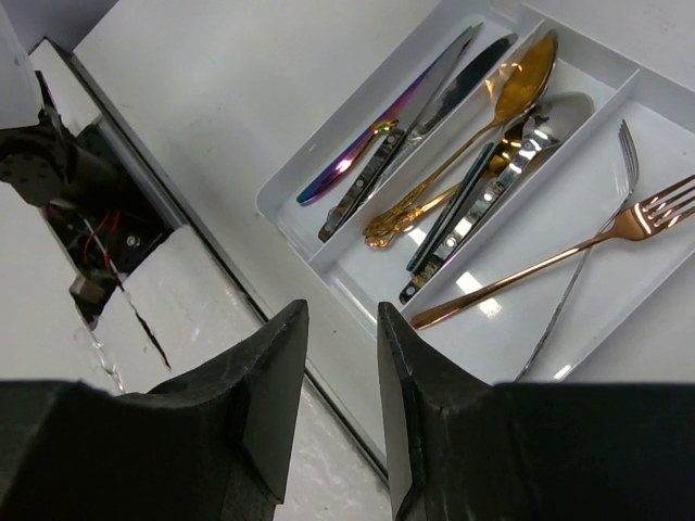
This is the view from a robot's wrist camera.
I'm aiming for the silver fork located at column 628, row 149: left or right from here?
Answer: right
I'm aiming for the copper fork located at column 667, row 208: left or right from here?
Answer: right
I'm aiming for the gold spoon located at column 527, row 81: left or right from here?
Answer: right
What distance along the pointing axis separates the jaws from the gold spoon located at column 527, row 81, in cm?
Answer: ~22.3 cm
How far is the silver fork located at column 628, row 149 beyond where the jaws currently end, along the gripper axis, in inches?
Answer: ~6.9 in
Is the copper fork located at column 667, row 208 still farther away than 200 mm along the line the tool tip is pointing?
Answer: no
